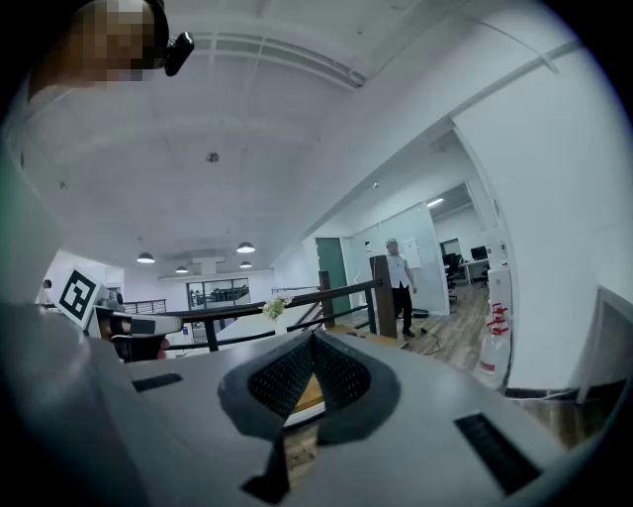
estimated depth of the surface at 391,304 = 1.5 m
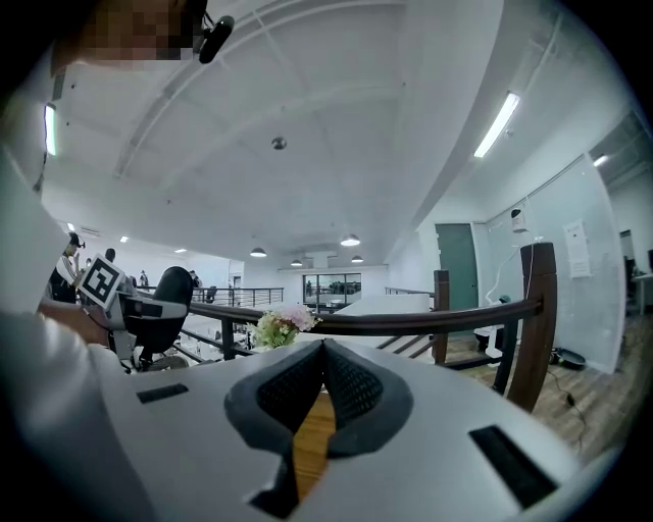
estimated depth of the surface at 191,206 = 3.1 m
